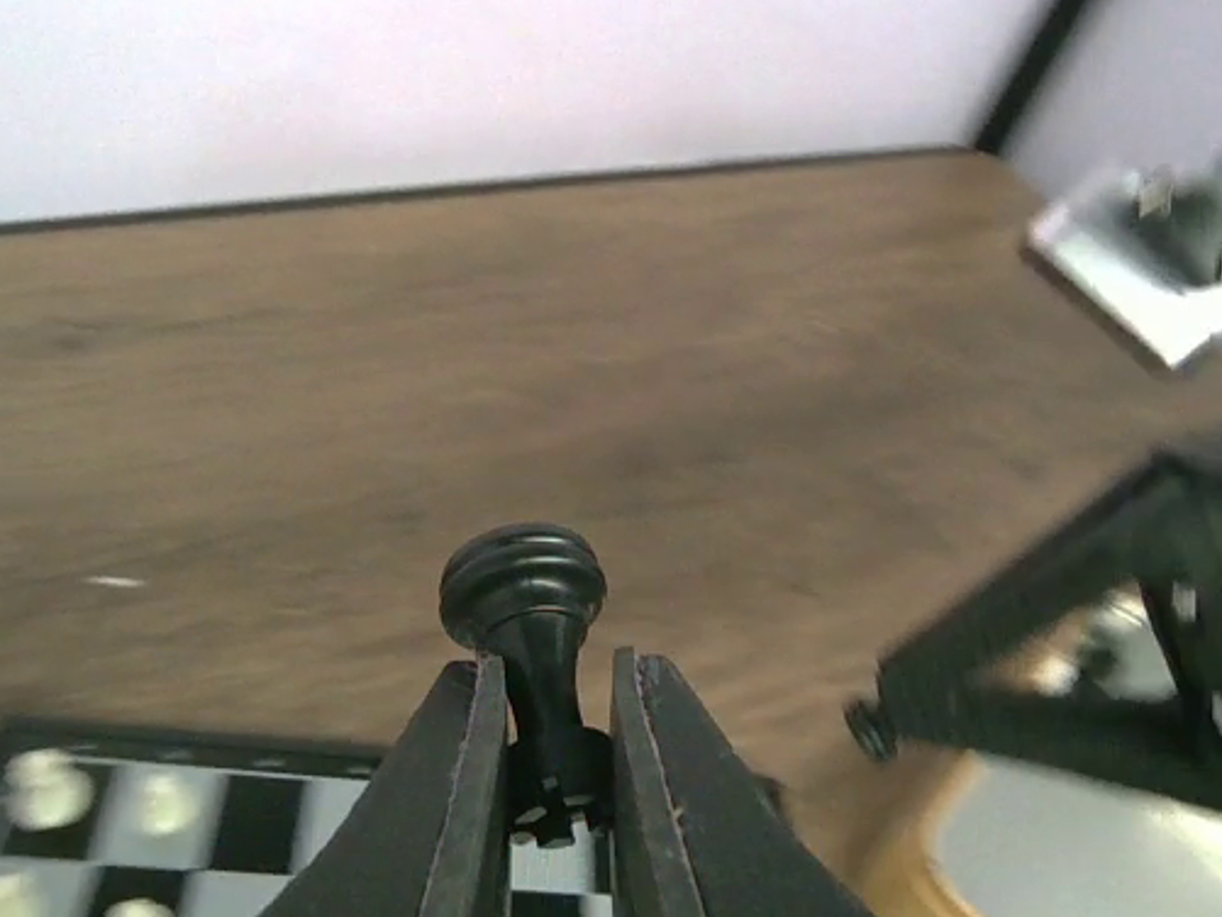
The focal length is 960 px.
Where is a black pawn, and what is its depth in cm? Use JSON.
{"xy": [523, 591], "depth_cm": 9.7}
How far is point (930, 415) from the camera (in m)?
0.560
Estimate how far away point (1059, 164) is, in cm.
83.2
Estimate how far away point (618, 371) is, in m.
0.535
